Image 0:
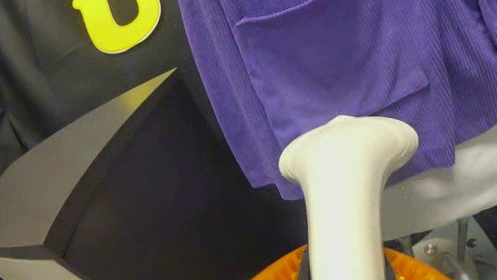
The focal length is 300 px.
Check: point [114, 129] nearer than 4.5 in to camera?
no
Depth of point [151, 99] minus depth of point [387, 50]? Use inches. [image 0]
2.7 in
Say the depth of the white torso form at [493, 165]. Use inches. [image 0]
10.2 in
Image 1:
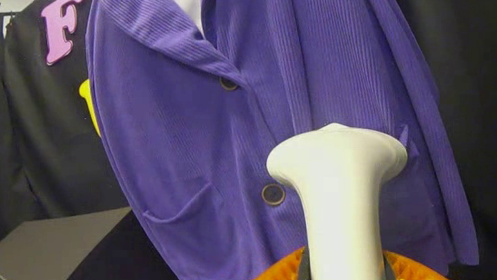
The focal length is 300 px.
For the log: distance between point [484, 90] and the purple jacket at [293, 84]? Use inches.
25.7 in
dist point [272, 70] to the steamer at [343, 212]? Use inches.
7.1 in
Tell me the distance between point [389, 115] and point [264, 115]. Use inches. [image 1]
4.5 in
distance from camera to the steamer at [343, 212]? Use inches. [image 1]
4.8 in
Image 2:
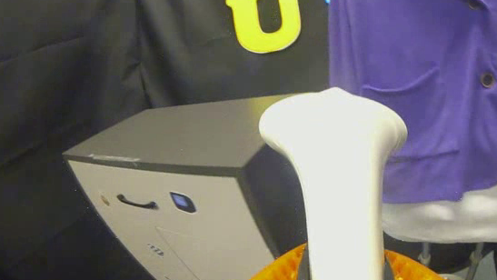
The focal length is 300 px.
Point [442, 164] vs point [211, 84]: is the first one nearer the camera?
yes
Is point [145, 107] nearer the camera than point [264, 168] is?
no
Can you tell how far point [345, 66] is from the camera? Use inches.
17.5 in
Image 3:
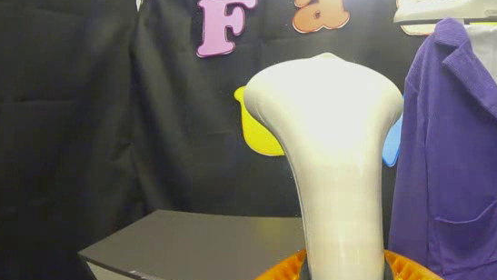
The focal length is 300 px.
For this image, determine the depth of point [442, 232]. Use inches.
16.1 in
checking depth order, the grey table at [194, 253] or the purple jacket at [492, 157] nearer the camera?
the purple jacket
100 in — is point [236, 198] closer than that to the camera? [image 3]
yes
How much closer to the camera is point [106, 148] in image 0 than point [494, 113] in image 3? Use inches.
5.8 in
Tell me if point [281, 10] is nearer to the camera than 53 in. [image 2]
yes
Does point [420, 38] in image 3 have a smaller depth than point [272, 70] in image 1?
no
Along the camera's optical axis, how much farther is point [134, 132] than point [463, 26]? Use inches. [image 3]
30.5 in
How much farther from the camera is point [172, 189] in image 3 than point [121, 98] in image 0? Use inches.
31.3 in
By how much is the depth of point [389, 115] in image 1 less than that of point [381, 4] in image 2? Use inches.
4.8 in
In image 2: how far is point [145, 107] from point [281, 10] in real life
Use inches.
29.0 in
